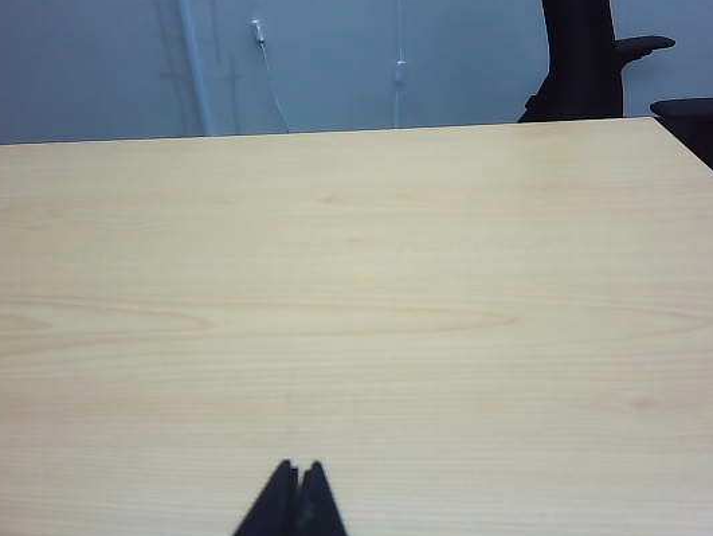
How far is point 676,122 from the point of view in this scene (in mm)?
1250

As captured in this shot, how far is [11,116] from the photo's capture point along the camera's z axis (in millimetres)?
2023

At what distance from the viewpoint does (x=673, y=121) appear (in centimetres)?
124.2

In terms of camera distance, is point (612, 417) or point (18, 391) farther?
point (18, 391)

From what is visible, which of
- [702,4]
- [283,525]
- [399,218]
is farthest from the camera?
[702,4]

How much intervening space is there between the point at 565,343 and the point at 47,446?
0.965 feet

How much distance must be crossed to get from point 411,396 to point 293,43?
178.3cm

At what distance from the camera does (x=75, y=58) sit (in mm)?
1921

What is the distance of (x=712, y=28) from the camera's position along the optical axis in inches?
72.46

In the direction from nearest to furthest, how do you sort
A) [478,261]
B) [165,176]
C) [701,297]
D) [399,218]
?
[701,297] < [478,261] < [399,218] < [165,176]

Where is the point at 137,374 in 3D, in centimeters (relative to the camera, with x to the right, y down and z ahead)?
(-13.0, 6.3, 36.8)

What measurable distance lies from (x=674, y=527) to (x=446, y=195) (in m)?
0.352

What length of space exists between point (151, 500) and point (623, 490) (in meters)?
0.216

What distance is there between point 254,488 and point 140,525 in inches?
2.04

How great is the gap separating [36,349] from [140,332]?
64mm

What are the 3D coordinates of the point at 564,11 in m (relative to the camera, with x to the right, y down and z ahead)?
(0.436, -0.538, 1.268)

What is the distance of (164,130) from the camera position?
2046 millimetres

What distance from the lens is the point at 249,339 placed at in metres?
0.392

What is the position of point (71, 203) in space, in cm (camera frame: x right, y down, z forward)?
(-27.6, -6.3, 59.5)

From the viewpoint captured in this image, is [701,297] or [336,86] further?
[336,86]

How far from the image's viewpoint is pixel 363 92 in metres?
2.001

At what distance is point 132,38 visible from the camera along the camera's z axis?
1886 millimetres

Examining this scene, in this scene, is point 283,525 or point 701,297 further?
point 701,297
